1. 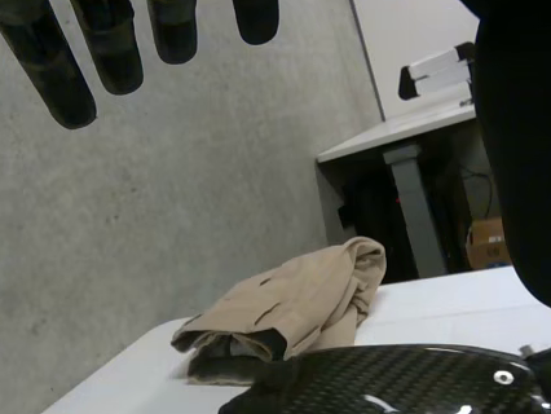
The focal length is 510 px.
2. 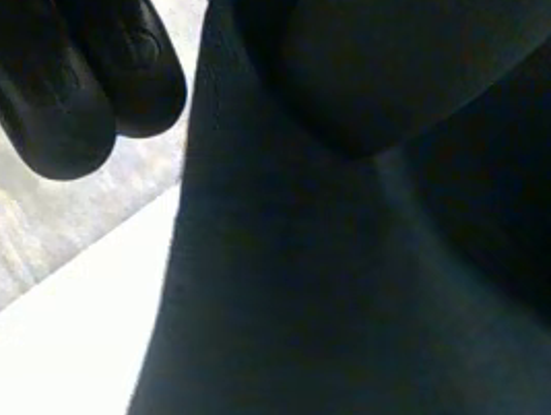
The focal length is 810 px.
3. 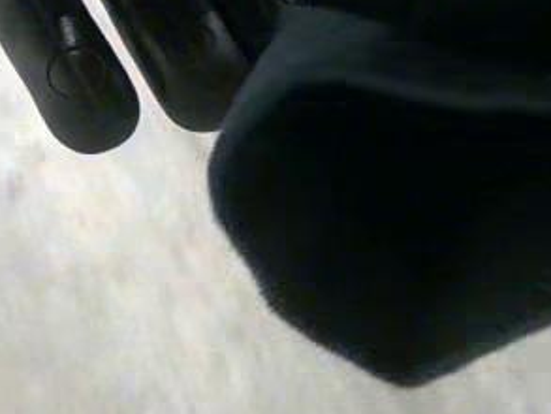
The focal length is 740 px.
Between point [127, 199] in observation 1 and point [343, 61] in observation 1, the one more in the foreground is point [127, 199] in observation 1.
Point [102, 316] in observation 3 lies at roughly 2 feet from the camera.
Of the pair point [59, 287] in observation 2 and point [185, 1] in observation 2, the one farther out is point [185, 1] in observation 2.
